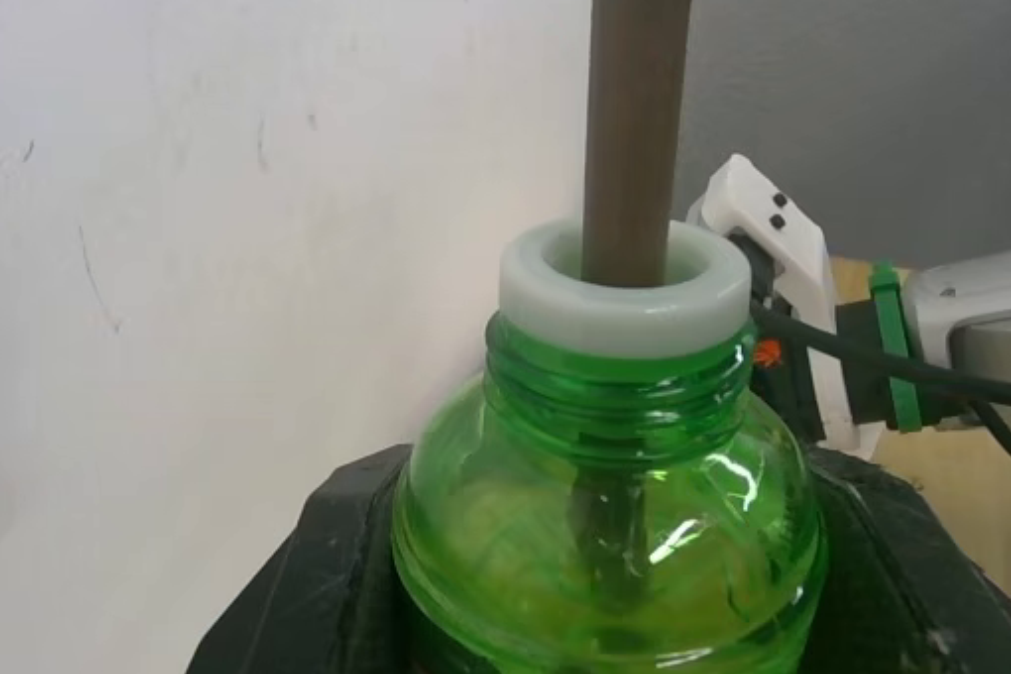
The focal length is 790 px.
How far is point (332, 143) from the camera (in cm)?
28.0
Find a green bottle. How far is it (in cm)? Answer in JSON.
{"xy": [609, 530], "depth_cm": 6.7}
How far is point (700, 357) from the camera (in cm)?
6.4
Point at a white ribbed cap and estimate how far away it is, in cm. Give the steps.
Pixel: (674, 320)
Edges: (500, 287), (748, 292)
Span in pixels = sqrt((748 - 500)^2 + (292 - 287)^2) = 248 px
True span: about 2.1 cm
Depth = focal length * true span / span in pixels = 790 * 2.1 / 248 = 6.7 cm
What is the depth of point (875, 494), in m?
0.076
